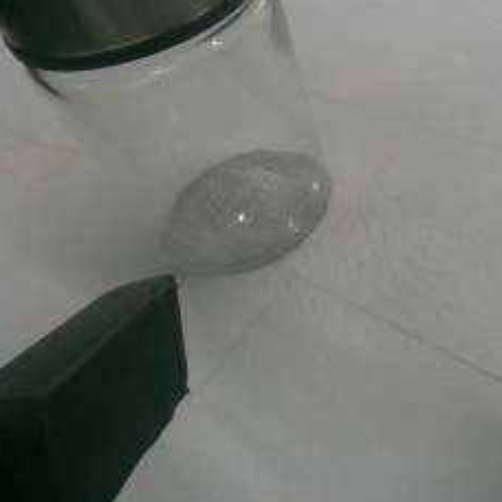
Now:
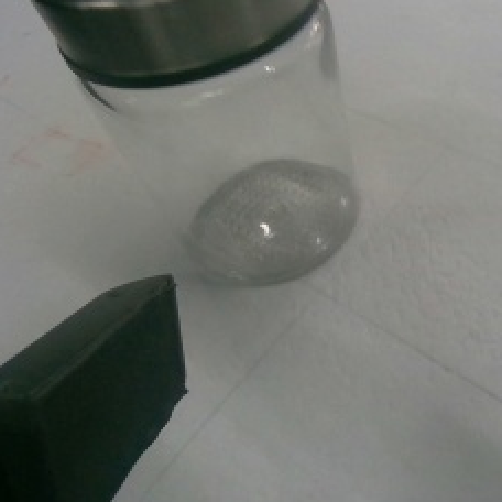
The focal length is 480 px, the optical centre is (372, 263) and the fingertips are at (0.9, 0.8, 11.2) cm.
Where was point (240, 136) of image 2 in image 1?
[196, 118]
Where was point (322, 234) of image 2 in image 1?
[294, 218]
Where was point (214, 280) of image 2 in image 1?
[189, 271]
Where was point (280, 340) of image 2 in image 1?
[255, 324]
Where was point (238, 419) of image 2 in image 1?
[214, 404]
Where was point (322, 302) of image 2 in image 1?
[295, 284]
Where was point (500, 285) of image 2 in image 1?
[474, 255]
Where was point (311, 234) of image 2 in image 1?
[283, 219]
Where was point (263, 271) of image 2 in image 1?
[236, 259]
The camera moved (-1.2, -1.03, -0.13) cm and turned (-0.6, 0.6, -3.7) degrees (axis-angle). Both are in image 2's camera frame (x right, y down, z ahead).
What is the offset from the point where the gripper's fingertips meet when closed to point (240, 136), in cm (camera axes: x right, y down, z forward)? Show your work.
Match in image 1: (196, 118)
Lens distortion: small
Without the rotation = (196, 118) rotated by (0.6, -0.6, 3.7) degrees = (200, 101)
Shift in x = 200 - 240 = -40 px
Pixels from centre = 200 - 372 = -172 px
Depth = (focal length * move right - pixels from centre * move ahead) / shift = (480 * (-1.2) - (-172) * (-0.13)) / (-40) = (-576 - 22.36) / (-40) = -598.36 / (-40) = 15.0 cm
Right of the camera = (x - centre x) * depth / focal length = (240 - 372) * 15.0 / 480 = -4.1 cm
Down from the camera = (y - centre y) * depth / focal length = (136 - 263) * 15.0 / 480 = -4.0 cm
Offset = (right, down, depth) - fingertips = (-4.1, -4.0, 15.0) - (0.9, 0.8, 11.2) = (-5.0, -4.8, 3.8) cm
Would closing now pinch that exact spot? no
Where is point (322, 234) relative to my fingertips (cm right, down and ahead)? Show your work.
Match in image 1: (294, 218)
Lens distortion: small
Without the rotation = (294, 218) rotated by (0.6, -0.6, 3.7) degrees = (292, 208)
Shift in x = 292 - 322 = -30 px
Pixels from centre = 292 - 372 = -80 px
Depth = (focal length * move right - pixels from centre * move ahead) / shift = (480 * (-1.2) - (-80) * (-0.13)) / (-30) = (-576 - 10.4) / (-30) = -586.4 / (-30) = 19.5 cm
Right of the camera = (x - centre x) * depth / focal length = (322 - 372) * 19.5 / 480 = -2.0 cm
Down from the camera = (y - centre y) * depth / focal length = (234 - 263) * 19.5 / 480 = -1.2 cm
Offset = (right, down, depth) - fingertips = (-2.0, -1.2, 19.5) - (0.9, 0.8, 11.2) = (-2.9, -2.0, 8.3) cm
Would closing now pinch that exact spot? no
